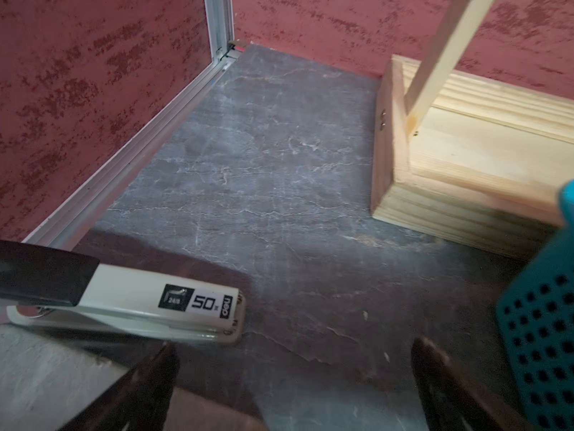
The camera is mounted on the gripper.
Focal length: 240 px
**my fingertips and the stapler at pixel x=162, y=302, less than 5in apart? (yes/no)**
Yes.

